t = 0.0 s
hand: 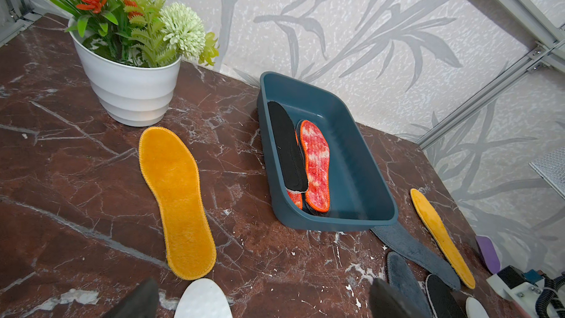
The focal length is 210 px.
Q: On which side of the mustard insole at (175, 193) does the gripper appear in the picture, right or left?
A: right
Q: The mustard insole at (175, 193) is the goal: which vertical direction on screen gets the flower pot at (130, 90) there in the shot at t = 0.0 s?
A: down
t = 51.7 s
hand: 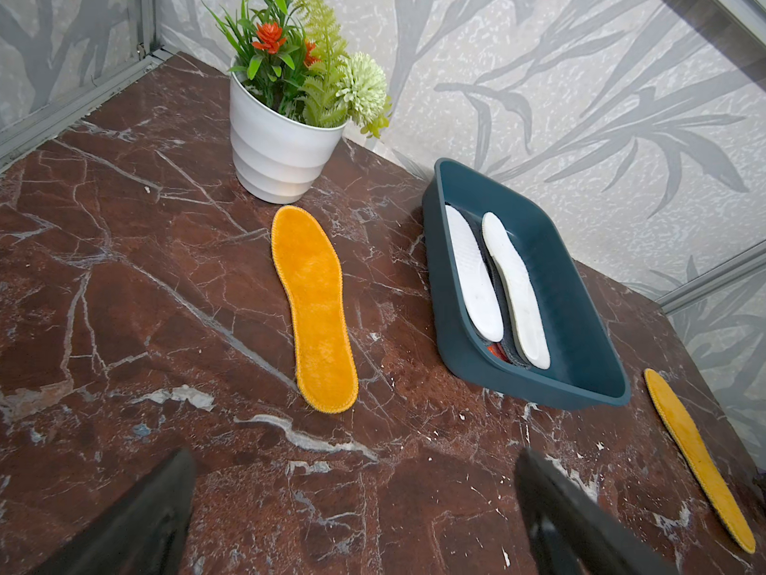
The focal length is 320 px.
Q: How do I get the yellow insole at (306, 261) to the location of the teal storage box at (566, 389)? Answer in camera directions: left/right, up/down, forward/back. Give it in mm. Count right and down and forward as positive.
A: [271, 125, -36]
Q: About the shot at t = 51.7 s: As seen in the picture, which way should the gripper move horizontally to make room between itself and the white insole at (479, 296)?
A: left
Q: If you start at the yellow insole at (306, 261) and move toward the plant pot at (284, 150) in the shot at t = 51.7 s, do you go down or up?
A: up
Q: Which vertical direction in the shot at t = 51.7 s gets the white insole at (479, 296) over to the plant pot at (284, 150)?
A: up
